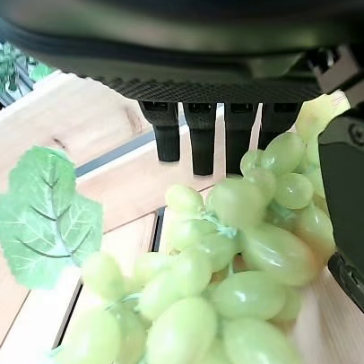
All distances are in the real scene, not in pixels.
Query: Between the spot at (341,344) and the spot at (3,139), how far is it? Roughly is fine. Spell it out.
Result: two hundred eighty-one millimetres
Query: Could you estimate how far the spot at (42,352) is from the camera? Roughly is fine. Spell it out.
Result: two hundred millimetres
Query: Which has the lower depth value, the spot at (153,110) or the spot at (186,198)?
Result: the spot at (153,110)
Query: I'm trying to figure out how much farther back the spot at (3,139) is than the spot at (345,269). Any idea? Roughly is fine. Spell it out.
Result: one hundred sixty-two millimetres
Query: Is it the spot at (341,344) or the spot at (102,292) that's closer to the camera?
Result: the spot at (341,344)
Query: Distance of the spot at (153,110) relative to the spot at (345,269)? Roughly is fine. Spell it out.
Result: ninety-four millimetres
